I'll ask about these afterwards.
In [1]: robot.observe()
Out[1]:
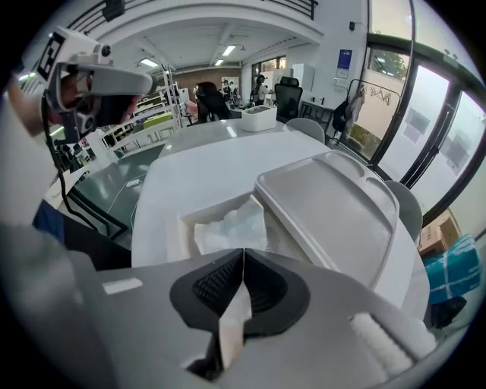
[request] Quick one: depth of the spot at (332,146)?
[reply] 1.94 m
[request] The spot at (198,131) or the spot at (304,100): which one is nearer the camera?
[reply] the spot at (198,131)
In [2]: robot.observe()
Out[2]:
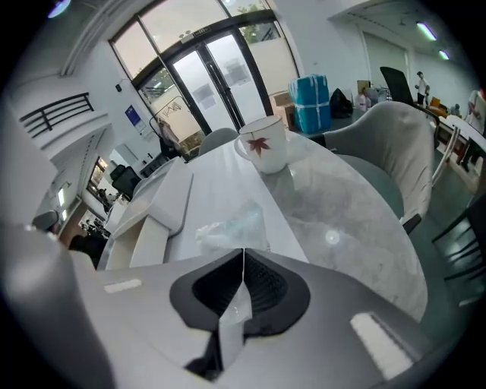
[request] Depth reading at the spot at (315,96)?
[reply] 1.15 m
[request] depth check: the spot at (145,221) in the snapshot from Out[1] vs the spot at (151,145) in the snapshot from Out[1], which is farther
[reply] the spot at (151,145) in the snapshot from Out[1]
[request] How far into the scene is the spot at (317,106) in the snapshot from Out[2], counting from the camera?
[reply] 1.25 m
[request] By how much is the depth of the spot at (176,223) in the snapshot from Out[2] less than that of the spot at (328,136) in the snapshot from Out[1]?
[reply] 1.87 m
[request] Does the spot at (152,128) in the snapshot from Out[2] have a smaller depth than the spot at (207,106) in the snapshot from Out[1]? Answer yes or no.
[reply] no
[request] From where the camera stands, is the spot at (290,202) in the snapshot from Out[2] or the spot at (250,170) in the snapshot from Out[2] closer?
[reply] the spot at (290,202) in the snapshot from Out[2]
